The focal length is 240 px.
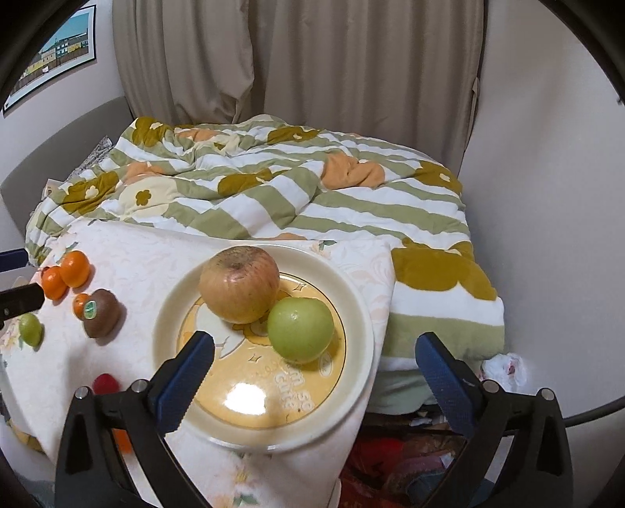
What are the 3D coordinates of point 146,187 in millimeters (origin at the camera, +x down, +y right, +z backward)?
(-281, -589, -667)

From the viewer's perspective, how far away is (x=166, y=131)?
2.737 feet

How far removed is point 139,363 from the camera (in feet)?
0.615

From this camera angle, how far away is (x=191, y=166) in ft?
2.664

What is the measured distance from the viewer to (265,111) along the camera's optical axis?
1.124 m

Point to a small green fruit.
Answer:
(30,329)

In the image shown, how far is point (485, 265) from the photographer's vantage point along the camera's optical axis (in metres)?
0.697

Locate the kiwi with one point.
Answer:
(101,319)

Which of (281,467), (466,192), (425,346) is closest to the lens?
(425,346)

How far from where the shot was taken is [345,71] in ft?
2.924

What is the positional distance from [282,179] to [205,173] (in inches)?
13.11

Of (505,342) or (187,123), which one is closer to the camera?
(505,342)

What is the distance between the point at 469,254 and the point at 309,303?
464mm

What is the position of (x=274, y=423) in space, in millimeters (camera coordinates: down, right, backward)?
(126, -31, -162)

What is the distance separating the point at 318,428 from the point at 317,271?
0.147 metres

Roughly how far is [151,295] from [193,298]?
0.234 ft

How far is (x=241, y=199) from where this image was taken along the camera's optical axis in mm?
544

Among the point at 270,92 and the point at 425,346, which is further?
the point at 270,92

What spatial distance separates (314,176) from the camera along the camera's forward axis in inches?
26.80
